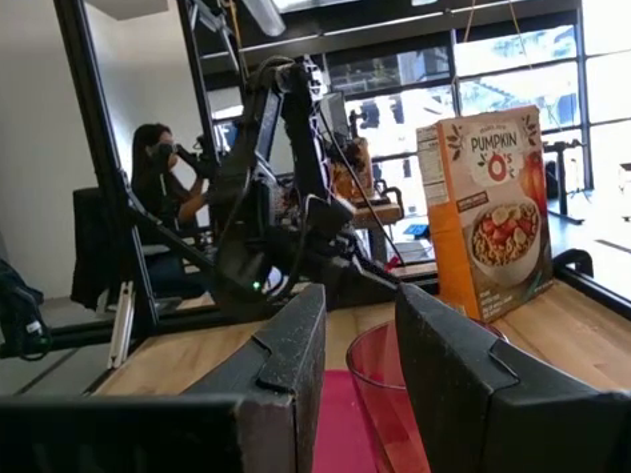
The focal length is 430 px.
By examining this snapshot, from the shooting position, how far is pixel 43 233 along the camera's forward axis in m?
3.83

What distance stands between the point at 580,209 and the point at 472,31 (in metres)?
2.02

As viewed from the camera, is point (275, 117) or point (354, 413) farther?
point (275, 117)

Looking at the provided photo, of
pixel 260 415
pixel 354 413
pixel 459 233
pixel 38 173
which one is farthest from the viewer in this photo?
pixel 38 173

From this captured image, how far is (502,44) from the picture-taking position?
4.11 m

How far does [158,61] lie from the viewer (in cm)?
369.6

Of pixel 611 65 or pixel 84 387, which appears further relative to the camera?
pixel 611 65

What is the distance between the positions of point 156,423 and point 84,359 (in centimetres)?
84.3

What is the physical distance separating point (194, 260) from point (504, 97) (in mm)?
4222

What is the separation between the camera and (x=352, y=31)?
13.504 ft

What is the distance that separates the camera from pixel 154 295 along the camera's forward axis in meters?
0.84

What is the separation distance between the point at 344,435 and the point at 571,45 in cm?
473.7

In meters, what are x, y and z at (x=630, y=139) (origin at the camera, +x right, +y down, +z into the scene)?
(2.908, -0.900, 3.878)

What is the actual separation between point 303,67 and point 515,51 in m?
4.27

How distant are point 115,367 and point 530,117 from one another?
73.6 centimetres

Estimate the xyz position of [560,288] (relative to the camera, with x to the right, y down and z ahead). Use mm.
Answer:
(393, 83, 678)

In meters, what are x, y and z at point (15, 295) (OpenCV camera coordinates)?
(-0.552, 0.108, 0.814)

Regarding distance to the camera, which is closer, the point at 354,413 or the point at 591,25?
the point at 354,413

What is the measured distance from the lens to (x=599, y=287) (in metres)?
0.63

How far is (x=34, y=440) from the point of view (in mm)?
35

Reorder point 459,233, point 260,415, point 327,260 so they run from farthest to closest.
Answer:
point 459,233 → point 327,260 → point 260,415

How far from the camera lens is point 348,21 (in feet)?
13.28

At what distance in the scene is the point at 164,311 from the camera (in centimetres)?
84.9
